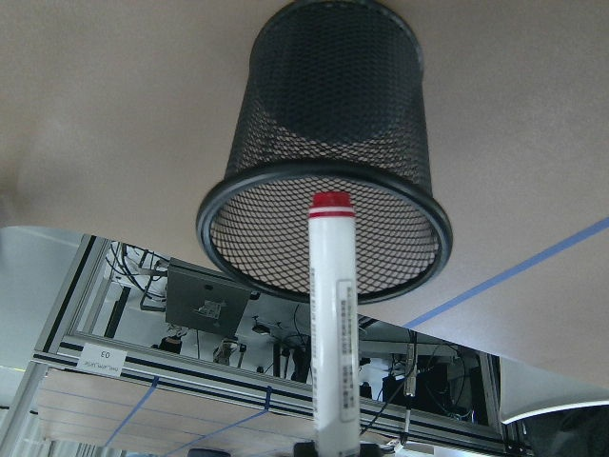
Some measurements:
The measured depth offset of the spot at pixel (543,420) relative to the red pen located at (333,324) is 90.4 centimeters.
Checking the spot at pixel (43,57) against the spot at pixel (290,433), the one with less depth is the spot at pixel (43,57).
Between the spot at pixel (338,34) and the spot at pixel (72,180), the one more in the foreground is the spot at pixel (338,34).
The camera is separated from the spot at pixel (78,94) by 25.7 centimeters.
